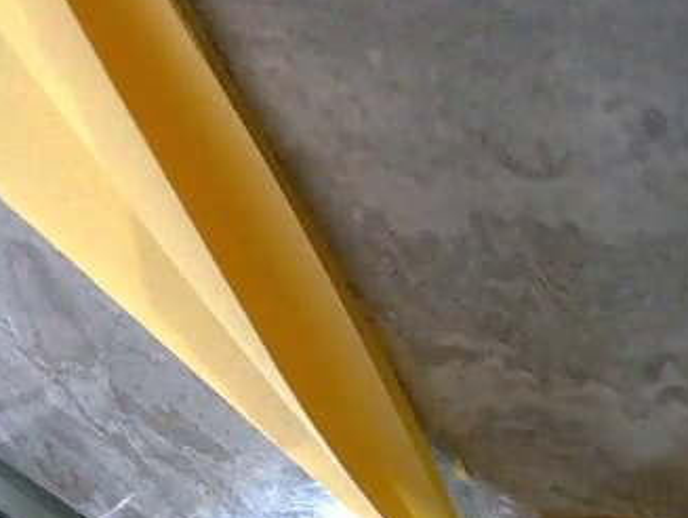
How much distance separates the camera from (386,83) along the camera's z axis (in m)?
0.073

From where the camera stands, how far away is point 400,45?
0.228 feet

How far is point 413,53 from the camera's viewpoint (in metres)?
0.069

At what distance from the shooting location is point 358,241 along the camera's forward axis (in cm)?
8.6

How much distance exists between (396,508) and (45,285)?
0.313 ft

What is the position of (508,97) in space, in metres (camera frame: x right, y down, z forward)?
(0.013, -0.013, 0.064)

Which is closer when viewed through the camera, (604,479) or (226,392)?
(604,479)

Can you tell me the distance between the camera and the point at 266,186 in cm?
8.9

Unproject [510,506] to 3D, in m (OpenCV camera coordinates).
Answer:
(0.018, 0.027, 0.088)

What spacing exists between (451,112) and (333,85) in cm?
1.4

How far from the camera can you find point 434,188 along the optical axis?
0.074 meters

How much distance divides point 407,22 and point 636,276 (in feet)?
0.091

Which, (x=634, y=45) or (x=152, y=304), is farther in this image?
(x=152, y=304)

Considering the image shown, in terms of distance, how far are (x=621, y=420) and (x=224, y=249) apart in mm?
46

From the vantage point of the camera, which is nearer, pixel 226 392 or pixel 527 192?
pixel 527 192

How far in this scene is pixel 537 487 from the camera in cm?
8.3

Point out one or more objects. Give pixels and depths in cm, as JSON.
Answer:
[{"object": "paper", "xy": [114, 133], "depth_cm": 9.8}]

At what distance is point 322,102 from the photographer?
80 mm
